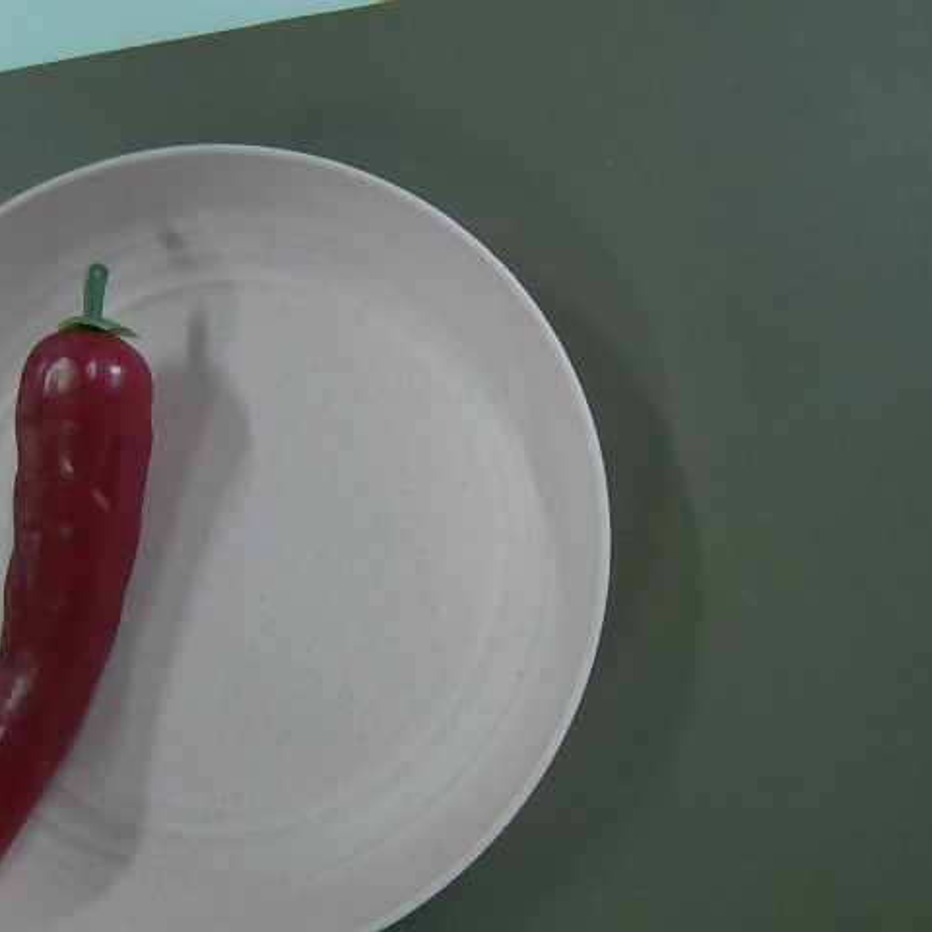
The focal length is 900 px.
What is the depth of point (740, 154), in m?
0.29
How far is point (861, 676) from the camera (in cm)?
26.3
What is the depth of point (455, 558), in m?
0.26
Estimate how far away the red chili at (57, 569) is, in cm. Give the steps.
Physical size ≈ 14.8 cm
Opposite edges: (0, 859), (107, 320)
Size in the image = √((107 - 0)² + (859 - 320)²) = 550 px
Distance = focal length · physical size / size in the image = 900 · 14.8 / 550 = 24.2 cm
